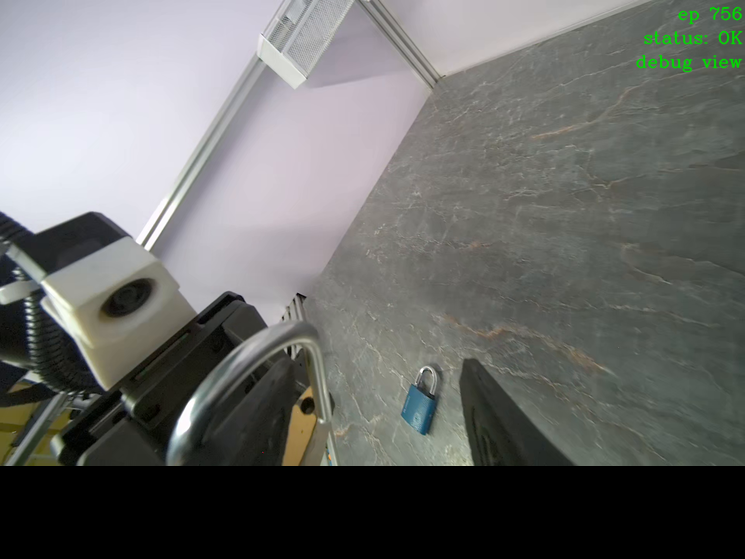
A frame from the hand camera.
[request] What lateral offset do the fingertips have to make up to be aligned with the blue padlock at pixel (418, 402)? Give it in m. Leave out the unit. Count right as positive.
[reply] +0.051
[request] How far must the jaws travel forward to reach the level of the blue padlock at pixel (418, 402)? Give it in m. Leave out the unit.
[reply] 0.120
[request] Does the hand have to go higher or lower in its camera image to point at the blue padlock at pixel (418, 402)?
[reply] down
